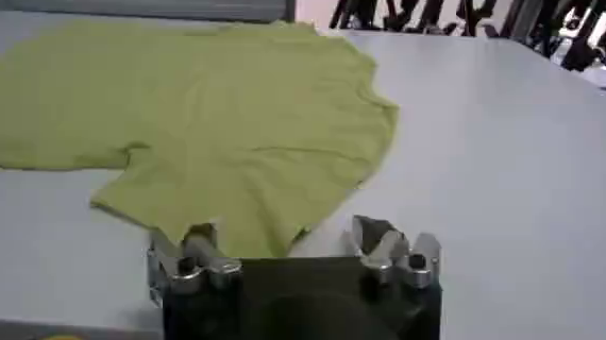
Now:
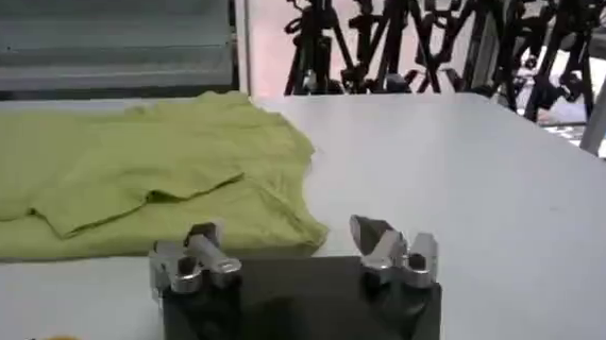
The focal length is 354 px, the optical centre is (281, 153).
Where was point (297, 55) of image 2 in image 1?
[342, 0]
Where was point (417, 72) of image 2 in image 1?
[456, 26]
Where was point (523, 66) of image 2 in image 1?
[565, 27]
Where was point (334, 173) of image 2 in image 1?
[393, 84]
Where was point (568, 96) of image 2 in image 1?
[603, 58]
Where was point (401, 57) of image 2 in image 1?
[443, 9]
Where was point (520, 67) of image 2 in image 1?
[561, 27]
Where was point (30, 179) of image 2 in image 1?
[164, 69]
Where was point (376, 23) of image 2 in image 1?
out of view
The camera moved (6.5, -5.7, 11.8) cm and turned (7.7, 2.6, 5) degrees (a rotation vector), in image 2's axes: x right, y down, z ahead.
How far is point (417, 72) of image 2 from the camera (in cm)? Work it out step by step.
In image 1: (456, 26)
Lens distortion: small
Corrected for the turn = (456, 26) rotated by (-7.7, -2.6, -5) degrees = (421, 66)
Disparity in y = 66 - 72 = -6 px, too small to triangulate
Depth by eye ≈ 126.2 cm
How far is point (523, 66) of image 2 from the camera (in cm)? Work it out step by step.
In image 1: (565, 27)
Lens distortion: small
Corrected for the turn = (565, 27) rotated by (-7.7, -2.6, -5) degrees = (520, 60)
Disparity in y = 60 - 66 = -6 px, too small to triangulate
Depth by eye ≈ 119.2 cm
